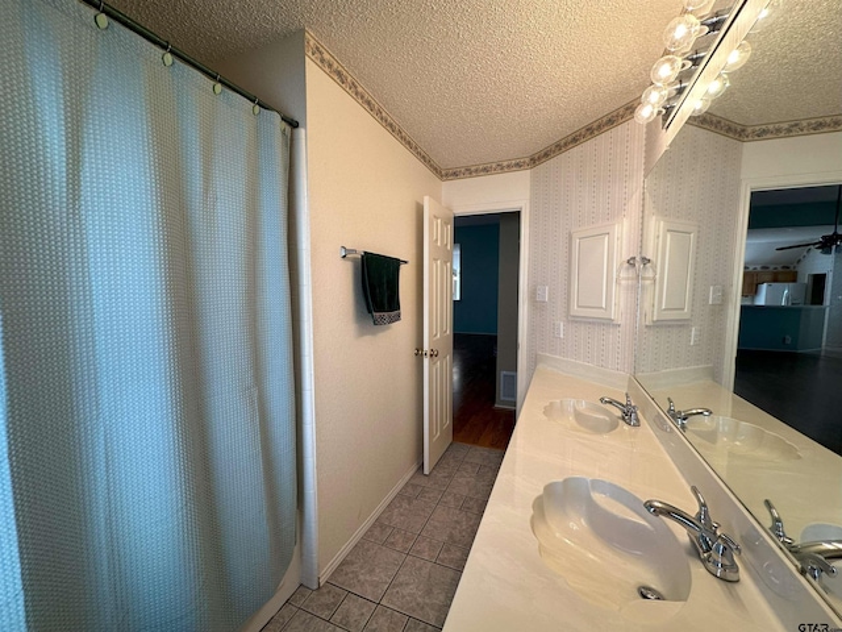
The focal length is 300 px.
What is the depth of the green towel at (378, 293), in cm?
159.7
